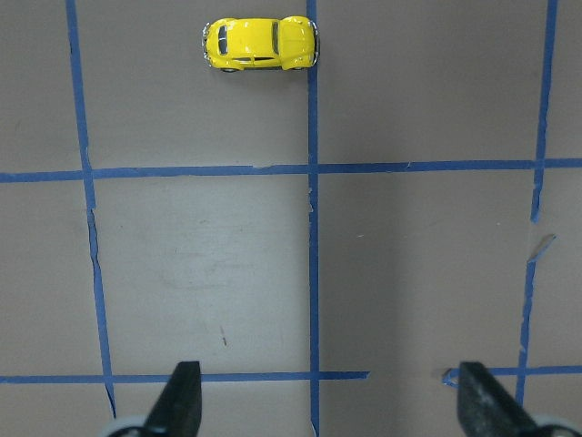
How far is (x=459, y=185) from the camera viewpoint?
0.46 m

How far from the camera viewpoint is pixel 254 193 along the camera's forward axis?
45.8cm

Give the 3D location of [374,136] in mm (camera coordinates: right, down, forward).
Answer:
(84, -87, 447)

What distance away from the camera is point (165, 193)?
458mm

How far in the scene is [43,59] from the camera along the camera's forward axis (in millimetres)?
433

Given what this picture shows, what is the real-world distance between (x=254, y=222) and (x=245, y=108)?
122 mm

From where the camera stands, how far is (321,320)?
0.48 m

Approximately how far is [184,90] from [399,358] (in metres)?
0.38

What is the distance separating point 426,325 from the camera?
48.4cm

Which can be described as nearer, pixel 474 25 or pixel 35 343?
pixel 474 25

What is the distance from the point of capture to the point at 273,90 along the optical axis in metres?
0.44

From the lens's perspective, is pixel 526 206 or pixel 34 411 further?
pixel 34 411

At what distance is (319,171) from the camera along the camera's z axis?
45.4 centimetres

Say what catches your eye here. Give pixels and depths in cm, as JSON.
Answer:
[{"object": "car", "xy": [260, 44], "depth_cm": 39.9}]

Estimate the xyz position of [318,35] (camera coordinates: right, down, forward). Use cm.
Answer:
(2.4, -18.7, 43.1)

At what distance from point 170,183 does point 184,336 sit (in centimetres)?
17.7

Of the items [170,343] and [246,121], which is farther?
[170,343]

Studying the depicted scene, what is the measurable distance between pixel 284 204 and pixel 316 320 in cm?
14.0
